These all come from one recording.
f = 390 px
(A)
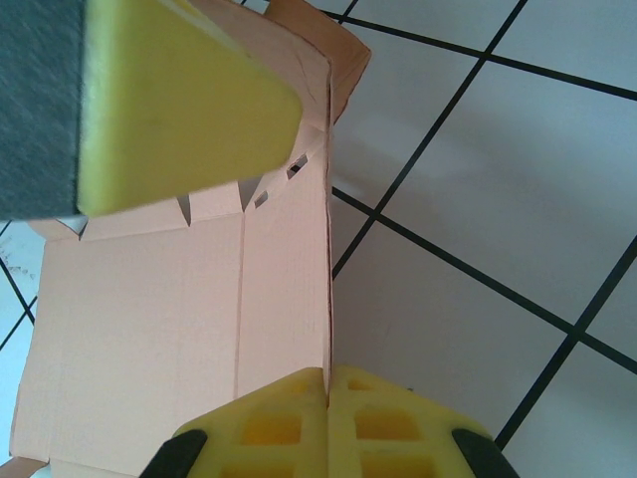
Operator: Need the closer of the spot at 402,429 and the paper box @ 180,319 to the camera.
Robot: spot at 402,429
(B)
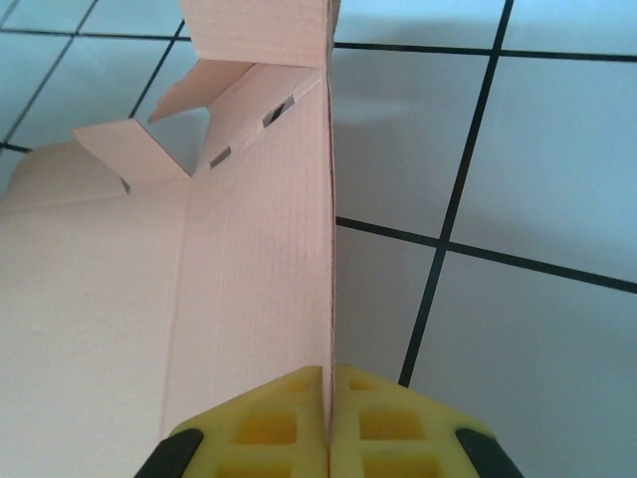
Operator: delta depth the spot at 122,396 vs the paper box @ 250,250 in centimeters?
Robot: 2.2
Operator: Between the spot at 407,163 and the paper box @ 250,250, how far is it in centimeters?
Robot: 8.2
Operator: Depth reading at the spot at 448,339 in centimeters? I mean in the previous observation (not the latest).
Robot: 16.9
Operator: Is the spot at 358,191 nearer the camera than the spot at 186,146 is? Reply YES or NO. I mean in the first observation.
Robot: NO
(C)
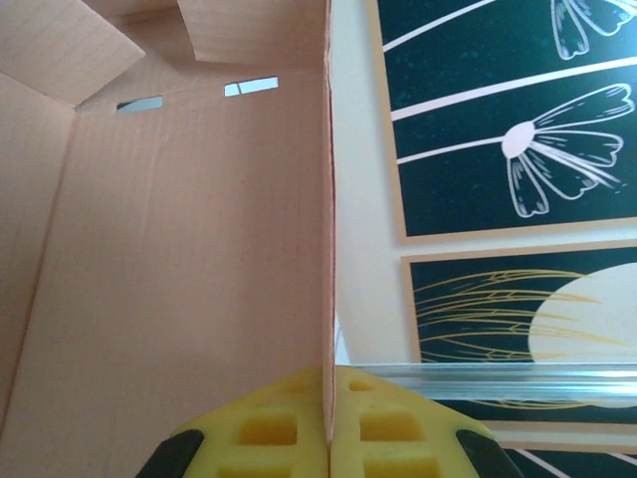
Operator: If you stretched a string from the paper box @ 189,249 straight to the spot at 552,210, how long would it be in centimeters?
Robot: 47.2
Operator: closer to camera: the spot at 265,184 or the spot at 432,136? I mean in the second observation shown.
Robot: spot at 265,184
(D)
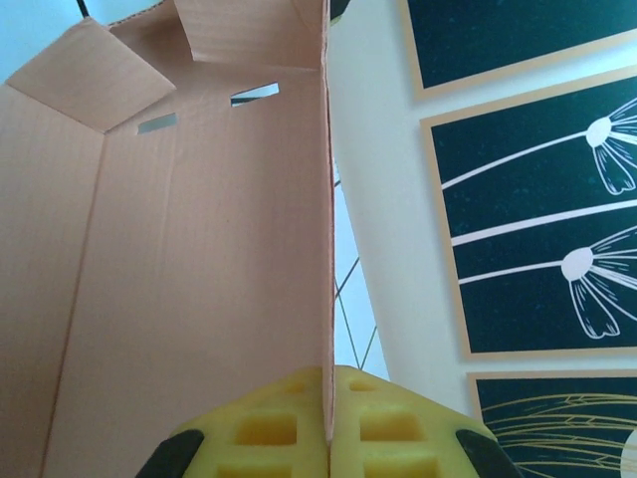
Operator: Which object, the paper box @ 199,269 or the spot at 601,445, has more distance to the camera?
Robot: spot at 601,445
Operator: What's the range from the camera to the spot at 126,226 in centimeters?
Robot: 15.1
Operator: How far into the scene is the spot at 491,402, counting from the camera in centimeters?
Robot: 55.2
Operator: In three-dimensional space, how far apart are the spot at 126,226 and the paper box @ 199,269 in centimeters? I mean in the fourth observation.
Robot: 3.6
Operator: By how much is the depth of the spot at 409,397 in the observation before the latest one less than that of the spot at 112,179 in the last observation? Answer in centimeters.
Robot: 8.4
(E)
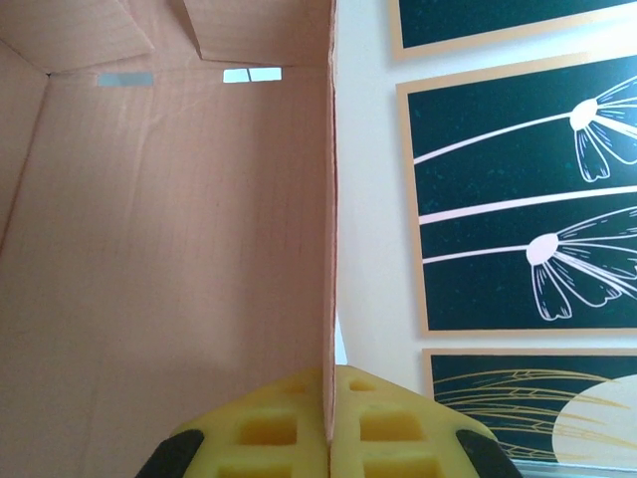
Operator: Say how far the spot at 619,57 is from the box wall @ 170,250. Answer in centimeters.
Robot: 42.7
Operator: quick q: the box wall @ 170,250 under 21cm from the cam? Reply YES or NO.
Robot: YES
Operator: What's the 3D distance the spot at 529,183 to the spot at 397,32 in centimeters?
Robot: 21.0
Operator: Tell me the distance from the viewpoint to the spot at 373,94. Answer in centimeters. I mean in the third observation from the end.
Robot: 43.7
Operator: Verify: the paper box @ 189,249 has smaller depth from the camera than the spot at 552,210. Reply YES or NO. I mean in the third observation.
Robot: YES
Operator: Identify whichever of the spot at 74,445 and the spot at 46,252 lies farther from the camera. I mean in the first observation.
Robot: spot at 46,252
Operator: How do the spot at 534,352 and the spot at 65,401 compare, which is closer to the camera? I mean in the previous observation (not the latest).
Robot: spot at 65,401
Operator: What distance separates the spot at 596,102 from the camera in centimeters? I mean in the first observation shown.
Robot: 17.2
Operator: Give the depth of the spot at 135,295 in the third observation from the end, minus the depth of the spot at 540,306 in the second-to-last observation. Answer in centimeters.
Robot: -34.7
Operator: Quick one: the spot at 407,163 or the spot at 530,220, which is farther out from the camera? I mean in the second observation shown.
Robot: spot at 407,163
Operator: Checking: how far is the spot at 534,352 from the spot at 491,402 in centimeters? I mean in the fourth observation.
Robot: 10.2
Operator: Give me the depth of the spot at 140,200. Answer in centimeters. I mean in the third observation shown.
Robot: 14.8
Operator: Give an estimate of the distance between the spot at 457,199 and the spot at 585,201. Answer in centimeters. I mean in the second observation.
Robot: 4.7
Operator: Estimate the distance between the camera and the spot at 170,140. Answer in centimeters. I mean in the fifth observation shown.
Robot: 15.2
